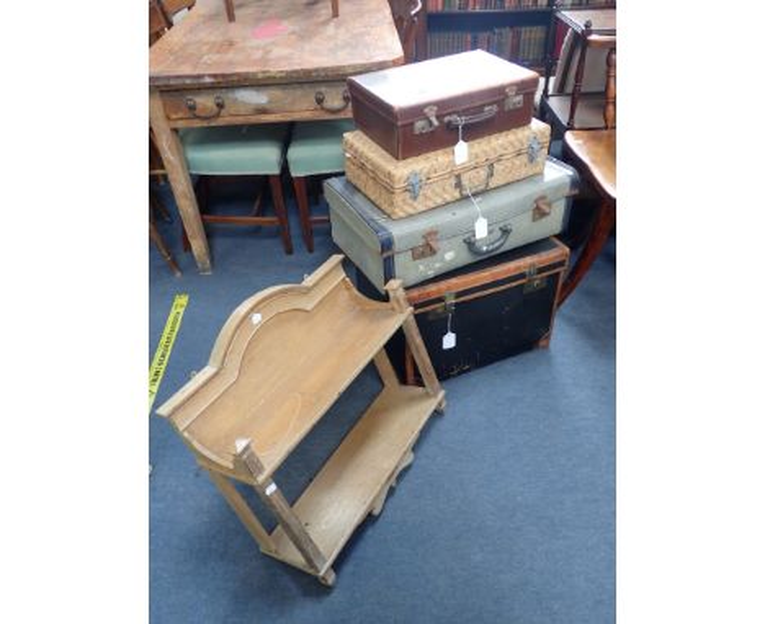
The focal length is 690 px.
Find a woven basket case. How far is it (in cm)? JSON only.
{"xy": [442, 169], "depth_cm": 163.1}
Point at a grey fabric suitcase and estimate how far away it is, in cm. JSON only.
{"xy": [448, 226], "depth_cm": 166.3}
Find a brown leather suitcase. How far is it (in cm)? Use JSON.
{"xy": [442, 102], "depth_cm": 157.0}
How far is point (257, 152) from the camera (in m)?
2.19
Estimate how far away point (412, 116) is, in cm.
155.5
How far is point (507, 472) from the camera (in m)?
1.74
